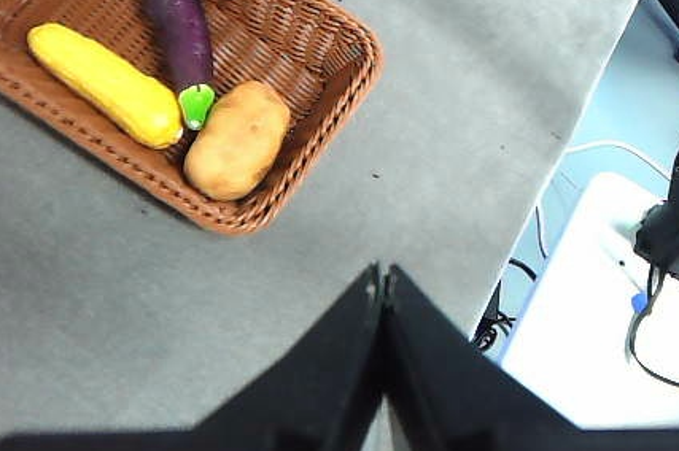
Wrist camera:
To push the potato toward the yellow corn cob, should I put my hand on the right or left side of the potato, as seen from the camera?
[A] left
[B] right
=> B
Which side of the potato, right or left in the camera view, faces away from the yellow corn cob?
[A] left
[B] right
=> B
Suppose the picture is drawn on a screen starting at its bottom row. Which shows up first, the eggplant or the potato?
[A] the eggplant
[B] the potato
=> B
